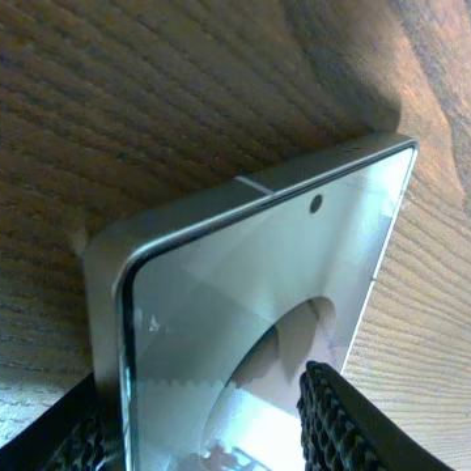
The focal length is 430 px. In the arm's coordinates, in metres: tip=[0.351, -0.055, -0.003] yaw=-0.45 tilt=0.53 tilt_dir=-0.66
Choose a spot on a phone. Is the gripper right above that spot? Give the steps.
Phone: at (232, 274)
Going straight down, the gripper lands at: (209, 385)
Error right in the picture ≈ 0.006 m
Error up in the picture ≈ 0.029 m
Picture right, in the arm's axes = (cos(yaw), sin(yaw)) = (cos(-0.45), sin(-0.45)) = (0.900, -0.435)
Picture up, in the arm's axes = (-sin(yaw), cos(yaw)) = (0.435, 0.900)
Move = error right · picture right + error up · picture up = 0.006 · (0.900, -0.435) + 0.029 · (0.435, 0.900) = (0.018, 0.023) m
Goal = tip + move = (0.351, -0.055) + (0.018, 0.023) = (0.369, -0.032) m
Distance to move = √(0.018² + 0.023²) = 0.029 m
Lined up (within 0.02 m)? 0.029 ≥ 0.02, so no
